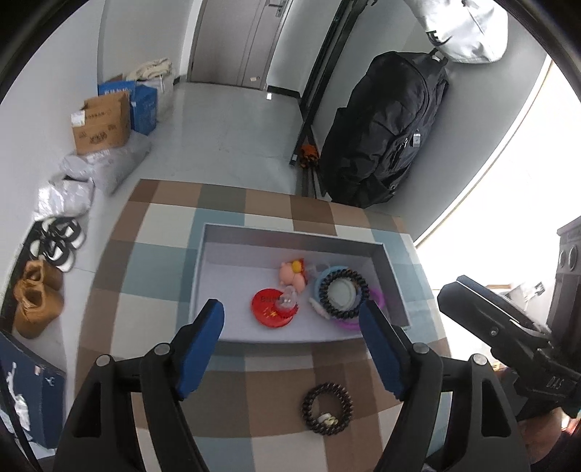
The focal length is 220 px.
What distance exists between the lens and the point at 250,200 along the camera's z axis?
0.977 feet

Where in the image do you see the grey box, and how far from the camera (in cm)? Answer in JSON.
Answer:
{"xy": [291, 238], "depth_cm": 20.5}

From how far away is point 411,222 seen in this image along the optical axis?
1.573ft

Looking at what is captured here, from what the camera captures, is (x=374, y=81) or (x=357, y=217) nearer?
(x=357, y=217)

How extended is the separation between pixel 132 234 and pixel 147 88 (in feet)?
3.919

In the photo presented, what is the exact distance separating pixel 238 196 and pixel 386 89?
0.388 meters

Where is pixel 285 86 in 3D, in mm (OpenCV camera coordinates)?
(-46, -1702, 1914)

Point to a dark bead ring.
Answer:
[343,294]

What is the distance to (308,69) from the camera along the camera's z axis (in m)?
1.729

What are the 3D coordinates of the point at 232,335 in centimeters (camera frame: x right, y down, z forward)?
(-5.2, 7.9, 18.6)

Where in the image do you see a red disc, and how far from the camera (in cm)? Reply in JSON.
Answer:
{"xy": [271, 309], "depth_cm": 20.7}

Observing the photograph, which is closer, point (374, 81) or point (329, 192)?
point (374, 81)

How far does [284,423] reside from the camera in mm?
149

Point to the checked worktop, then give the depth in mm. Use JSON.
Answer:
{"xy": [174, 261], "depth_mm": 211}

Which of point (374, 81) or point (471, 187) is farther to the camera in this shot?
point (374, 81)

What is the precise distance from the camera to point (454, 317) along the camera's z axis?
3.50 inches

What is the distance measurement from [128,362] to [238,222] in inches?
8.77

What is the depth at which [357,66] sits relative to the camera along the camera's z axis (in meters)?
0.739

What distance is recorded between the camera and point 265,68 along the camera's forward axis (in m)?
1.727

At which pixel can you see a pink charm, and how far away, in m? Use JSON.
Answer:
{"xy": [292, 274], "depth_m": 0.222}

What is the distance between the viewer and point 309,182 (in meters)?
1.050

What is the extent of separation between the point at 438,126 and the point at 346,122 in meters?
0.235
